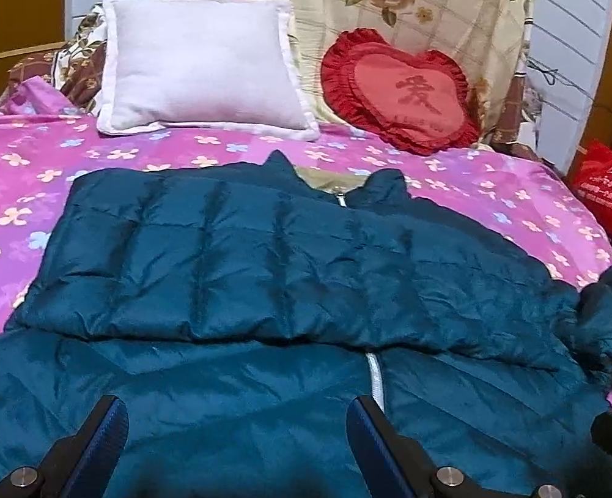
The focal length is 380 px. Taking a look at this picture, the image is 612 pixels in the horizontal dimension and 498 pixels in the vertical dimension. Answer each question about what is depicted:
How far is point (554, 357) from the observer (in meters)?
0.289

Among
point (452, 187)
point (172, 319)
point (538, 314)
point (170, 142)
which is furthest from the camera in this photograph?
point (452, 187)

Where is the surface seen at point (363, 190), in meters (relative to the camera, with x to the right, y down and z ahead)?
(0.071, -0.071, 0.451)

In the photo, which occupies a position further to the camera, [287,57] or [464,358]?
[287,57]

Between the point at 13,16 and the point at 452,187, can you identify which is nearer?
the point at 452,187

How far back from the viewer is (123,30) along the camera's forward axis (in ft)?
2.017

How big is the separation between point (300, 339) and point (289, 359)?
1.7 centimetres

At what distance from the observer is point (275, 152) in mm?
491

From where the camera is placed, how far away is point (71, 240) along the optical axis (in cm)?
24.6

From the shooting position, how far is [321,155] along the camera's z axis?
24.51 inches

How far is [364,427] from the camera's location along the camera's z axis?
10.0 centimetres

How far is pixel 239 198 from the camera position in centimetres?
34.4

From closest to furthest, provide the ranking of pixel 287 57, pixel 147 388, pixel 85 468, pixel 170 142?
pixel 85 468 < pixel 147 388 < pixel 170 142 < pixel 287 57

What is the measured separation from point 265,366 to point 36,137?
1.959 feet

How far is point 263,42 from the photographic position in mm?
705

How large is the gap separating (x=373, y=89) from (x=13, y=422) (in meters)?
0.953

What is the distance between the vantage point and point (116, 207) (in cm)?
28.8

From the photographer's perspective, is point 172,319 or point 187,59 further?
point 187,59

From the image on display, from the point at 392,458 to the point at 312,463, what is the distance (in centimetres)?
11.6

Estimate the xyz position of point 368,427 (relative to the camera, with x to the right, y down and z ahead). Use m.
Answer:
(0.019, 0.049, 0.097)

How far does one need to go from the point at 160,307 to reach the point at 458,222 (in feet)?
1.213

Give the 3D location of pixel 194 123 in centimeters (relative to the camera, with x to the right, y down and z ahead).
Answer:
(-19.1, -23.3, 63.5)
